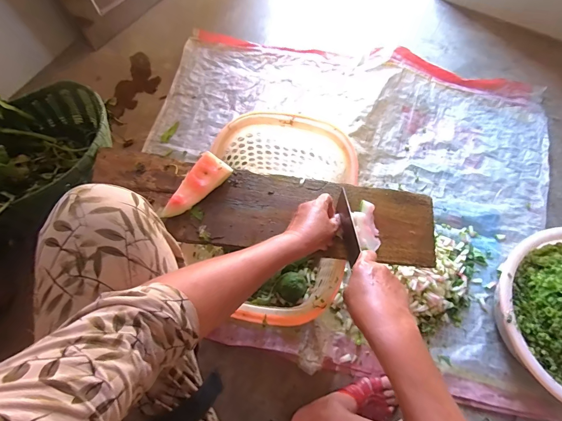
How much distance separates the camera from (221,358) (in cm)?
68.6

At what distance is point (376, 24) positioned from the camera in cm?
110.4

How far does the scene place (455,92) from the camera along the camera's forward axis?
0.950 m

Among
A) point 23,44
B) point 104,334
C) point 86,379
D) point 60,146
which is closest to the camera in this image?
point 86,379

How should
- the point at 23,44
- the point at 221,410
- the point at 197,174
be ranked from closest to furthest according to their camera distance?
the point at 197,174
the point at 221,410
the point at 23,44

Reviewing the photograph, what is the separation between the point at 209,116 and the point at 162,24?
40.7cm

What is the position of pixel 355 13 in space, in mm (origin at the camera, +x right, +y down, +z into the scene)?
(272, -723, 1140)

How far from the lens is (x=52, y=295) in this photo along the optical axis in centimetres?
28.9

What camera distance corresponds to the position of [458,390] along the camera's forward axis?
2.196 feet

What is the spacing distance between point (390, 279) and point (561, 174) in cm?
78.7

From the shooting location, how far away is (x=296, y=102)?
93.7 cm

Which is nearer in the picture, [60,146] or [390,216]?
[390,216]

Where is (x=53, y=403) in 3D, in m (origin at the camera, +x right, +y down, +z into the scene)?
(-0.138, 0.117, 0.189)

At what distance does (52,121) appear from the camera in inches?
29.88

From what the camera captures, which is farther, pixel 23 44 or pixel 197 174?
pixel 23 44

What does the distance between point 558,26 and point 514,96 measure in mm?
329

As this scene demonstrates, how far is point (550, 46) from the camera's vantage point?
106.3 centimetres

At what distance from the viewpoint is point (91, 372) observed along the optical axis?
0.214 meters

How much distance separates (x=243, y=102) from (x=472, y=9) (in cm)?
90.4

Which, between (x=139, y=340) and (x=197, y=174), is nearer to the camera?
(x=139, y=340)

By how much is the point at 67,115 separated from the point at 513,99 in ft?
4.079

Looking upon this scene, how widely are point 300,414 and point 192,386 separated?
0.305 meters

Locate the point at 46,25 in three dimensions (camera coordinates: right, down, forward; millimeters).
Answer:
(-784, -618, 1039)
